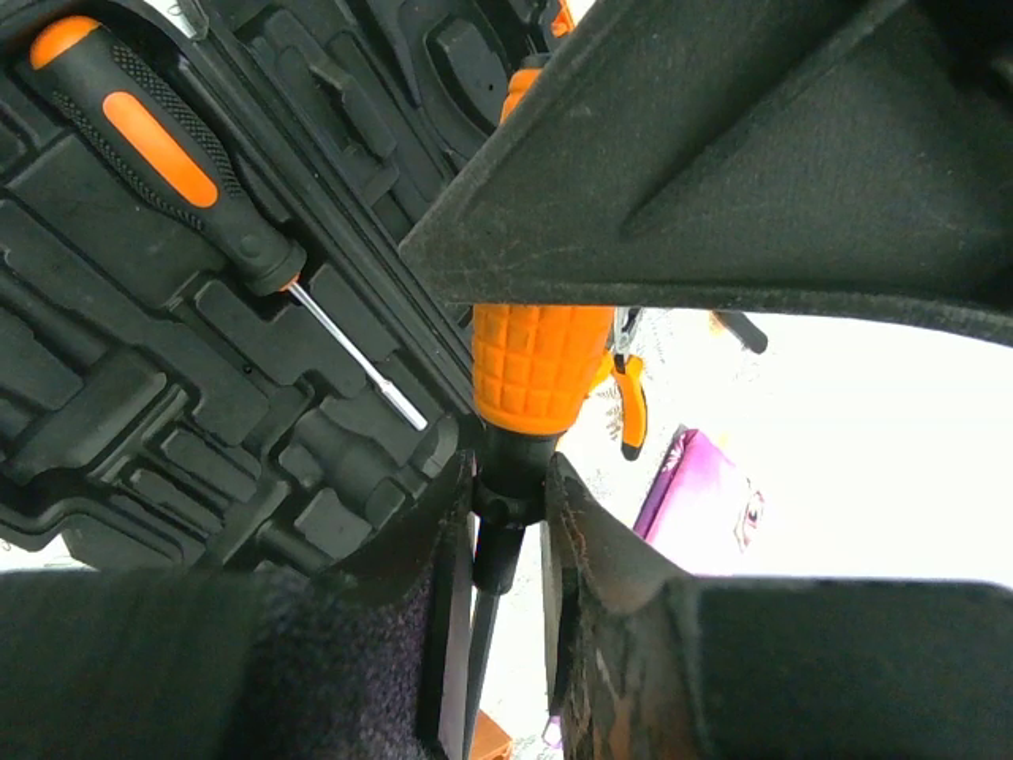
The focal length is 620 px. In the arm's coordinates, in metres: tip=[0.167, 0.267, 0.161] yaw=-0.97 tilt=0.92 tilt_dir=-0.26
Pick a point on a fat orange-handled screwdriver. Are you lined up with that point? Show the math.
Fat orange-handled screwdriver: at (535, 352)
Spot straight below the gripper: (271, 357)
Gap right in the picture ≈ -0.018 m (as if seen from straight overhead; perspective puts the point's pixel right of the landing spot)
Gap up in the picture ≈ 0.037 m
Picture right, in the arm's axes = (cos(yaw), sin(yaw)) = (cos(-0.97), sin(-0.97)) = (0.565, -0.825)
Picture up, in the arm's axes = (-sin(yaw), cos(yaw)) = (0.825, 0.565)
Move = gap right * picture right + gap up * picture up = -0.018 * (0.565, -0.825) + 0.037 * (0.825, 0.565) = (0.020, 0.036) m
Target = tip + move = (0.167, 0.267) + (0.020, 0.036) = (0.187, 0.303) m
Distance to move = sqrt(0.020^2 + 0.036^2) = 0.041 m
Lined up (within 0.02 m)? 0.041 >= 0.02, so no
